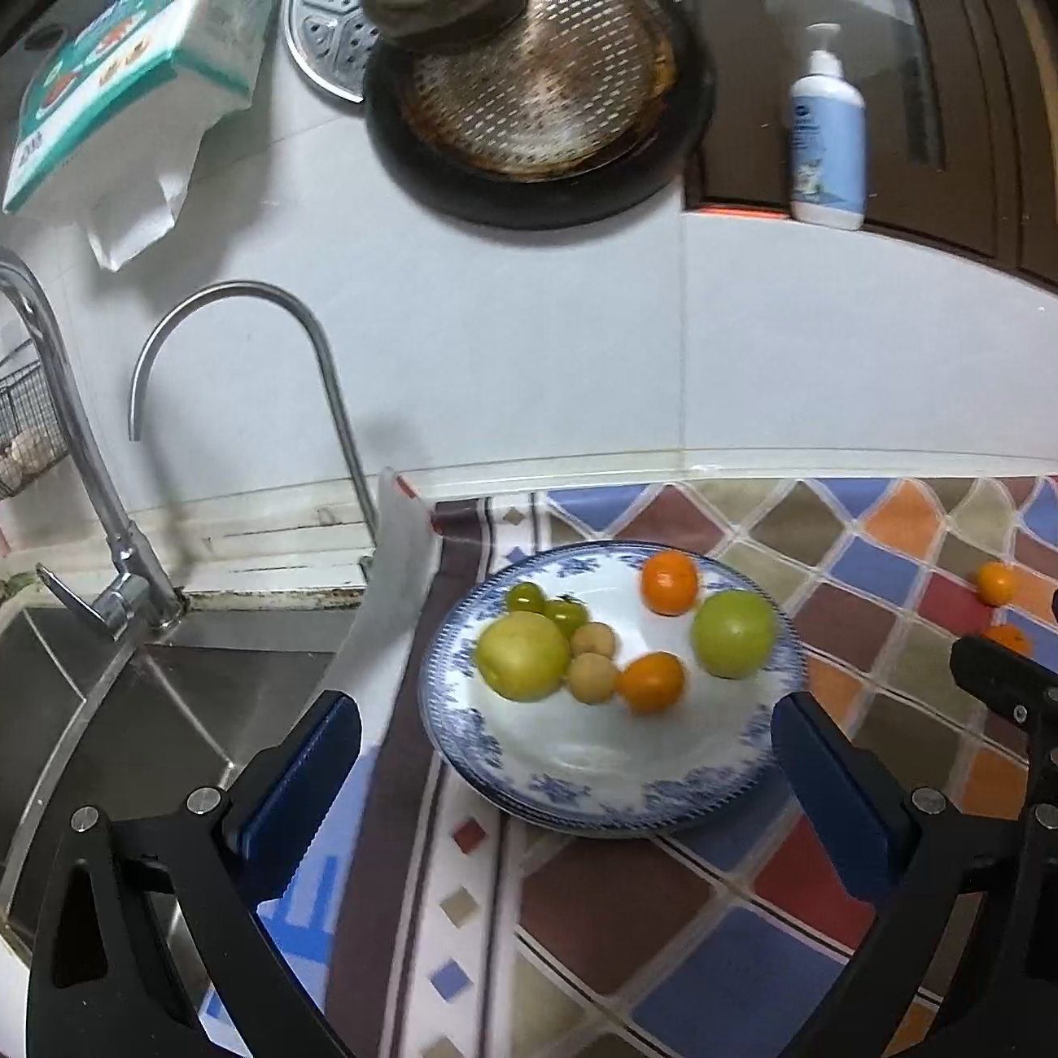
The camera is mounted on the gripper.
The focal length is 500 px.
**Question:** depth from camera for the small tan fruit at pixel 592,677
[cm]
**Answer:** 25.3 centimeters

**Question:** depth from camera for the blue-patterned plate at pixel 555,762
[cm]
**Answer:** 23.2 centimeters

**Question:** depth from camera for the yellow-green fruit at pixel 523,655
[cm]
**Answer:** 24.7 centimeters

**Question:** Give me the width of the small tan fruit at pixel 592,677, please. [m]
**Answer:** 0.025 meters

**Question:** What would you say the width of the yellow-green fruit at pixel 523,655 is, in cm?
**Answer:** 4.7 centimeters

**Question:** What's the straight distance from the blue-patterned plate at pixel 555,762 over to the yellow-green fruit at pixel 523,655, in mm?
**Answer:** 56 millimeters

